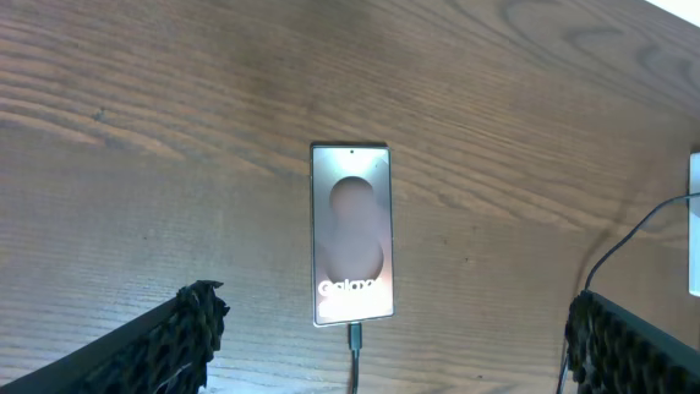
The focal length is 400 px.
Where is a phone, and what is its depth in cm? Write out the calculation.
Pixel: (349, 167)
Opposite edges: (350, 145), (354, 321)
Size in pixels = sqrt((354 - 350)^2 + (321 - 145)^2) = 176 px
Actual size: about 16.4 cm
Depth = focal length * actual size / size in pixels = 400 * 16.4 / 176 = 37.3 cm
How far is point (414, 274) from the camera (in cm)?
40.0
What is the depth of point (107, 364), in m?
0.07
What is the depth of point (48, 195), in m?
0.29
